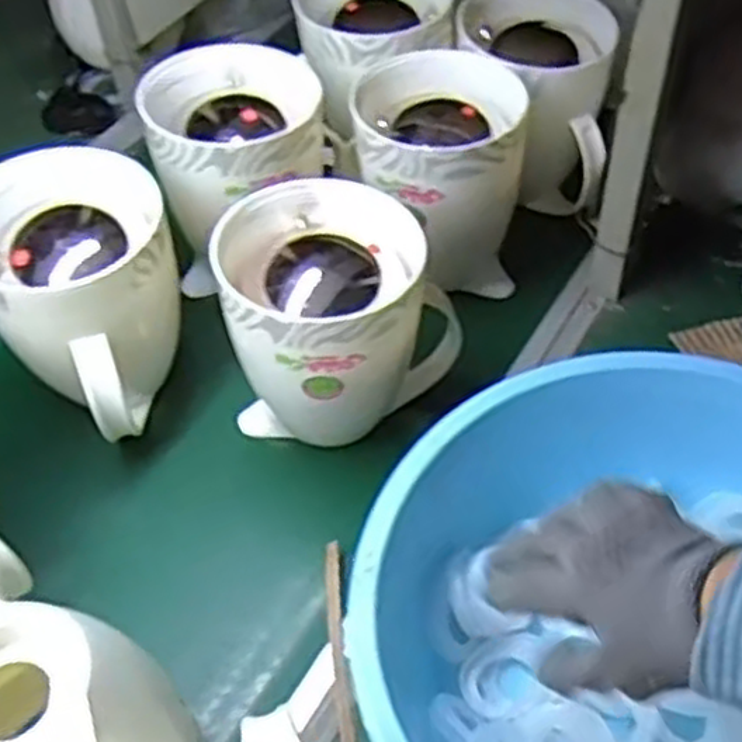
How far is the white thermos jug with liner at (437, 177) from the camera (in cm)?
86.8
